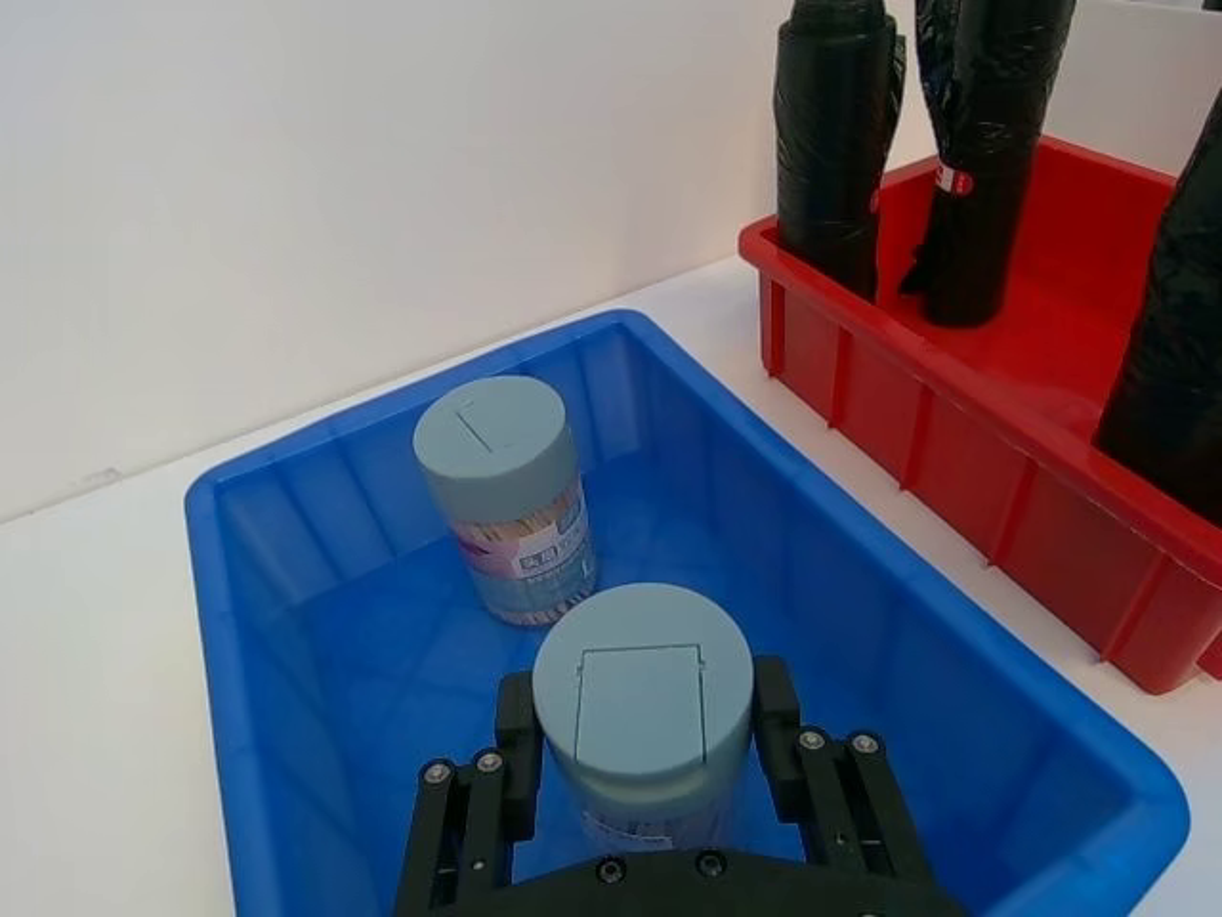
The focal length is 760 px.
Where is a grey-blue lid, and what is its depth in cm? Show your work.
Position in the image: (493, 447)
Endpoints: (423, 468), (569, 431)
Size in the image = sqrt((569 - 423)^2 + (468 - 431)^2) = 151 px
Physical size: about 4.5 cm
Distance = focal length * physical size / size in the image = 760 * 4.5 / 151 = 22.6 cm
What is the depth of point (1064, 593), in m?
0.249
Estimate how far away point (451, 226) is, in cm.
38.1
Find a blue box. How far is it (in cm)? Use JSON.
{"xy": [358, 660], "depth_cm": 27.2}
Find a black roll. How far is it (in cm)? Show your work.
Position in the image: (837, 94)
Endpoints: (777, 141), (886, 151)
Size in the image = sqrt((886 - 777)^2 + (151 - 141)^2) = 109 px
Physical size: about 4.2 cm
Distance = focal length * physical size / size in the image = 760 * 4.2 / 109 = 29.3 cm
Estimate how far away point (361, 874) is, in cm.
20.6
